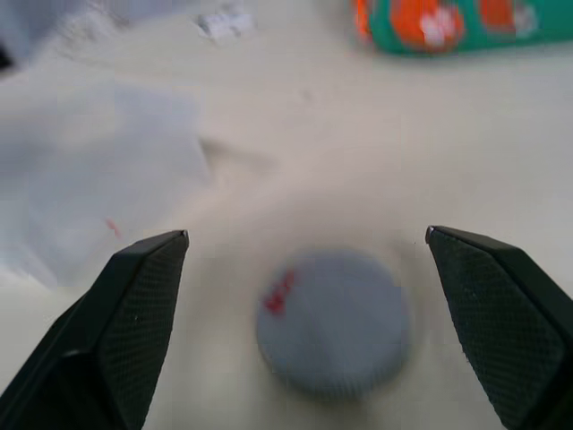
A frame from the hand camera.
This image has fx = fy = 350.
What depth does the camera see the point at (261,353) at?
A. 0.06 metres
B. 0.10 metres
-> B. 0.10 metres
Tell me how far into the scene the point at (470,265) sits, measured from the camera.
A. 0.04 metres
B. 0.08 metres
C. 0.02 metres
-> B. 0.08 metres
Is the point at (356,389) more than 0.2 metres from where the picture was taken?
A. Yes
B. No
-> B. No
